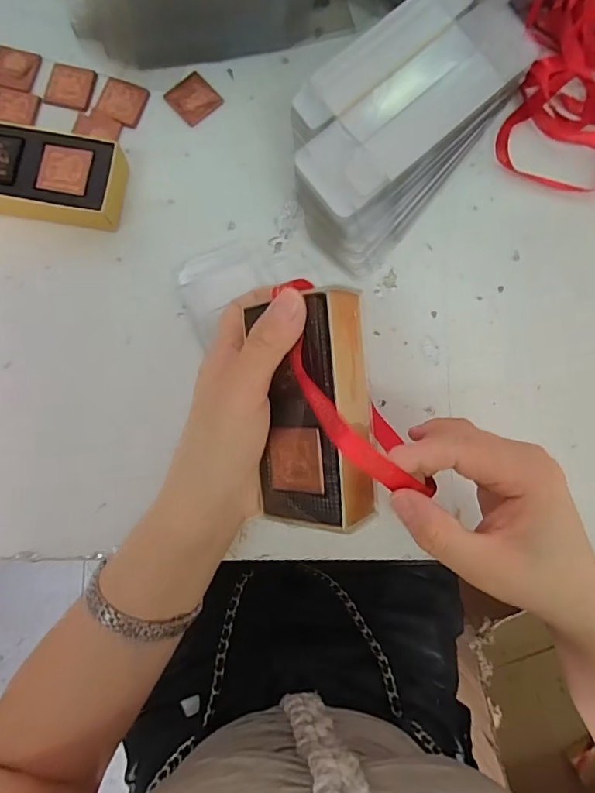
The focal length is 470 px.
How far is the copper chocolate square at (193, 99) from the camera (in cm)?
37.0
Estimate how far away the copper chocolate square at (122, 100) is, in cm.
36.9
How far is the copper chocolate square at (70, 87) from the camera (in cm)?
37.0
